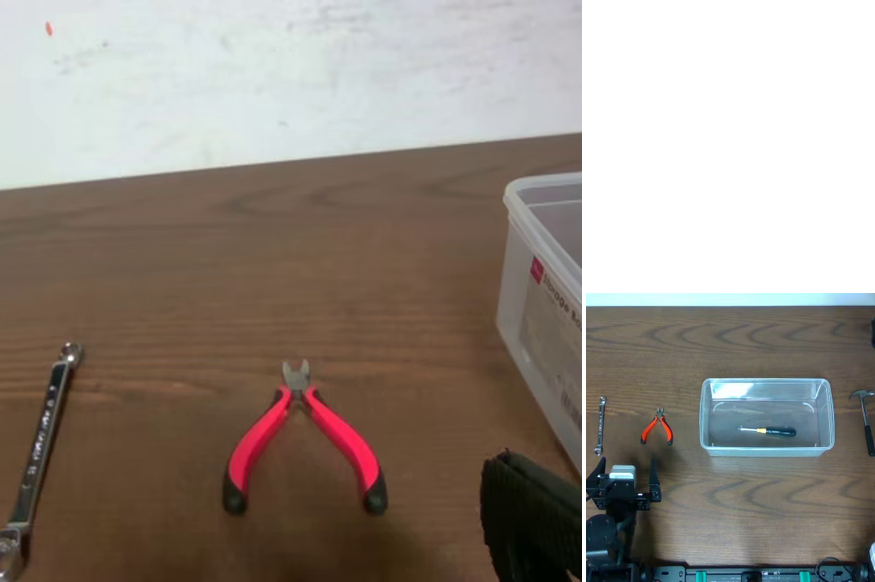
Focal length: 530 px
fingertip-to-wrench at column 39, row 458 lateral offset	left 11 cm
the red pliers at column 342, row 437 offset from the gripper tips along pointing direction	15 cm
forward distance from the gripper tips along the approach axis to the wrench at column 39, row 458	16 cm
the red pliers at column 342, row 437 lateral side vs the fingertips	right
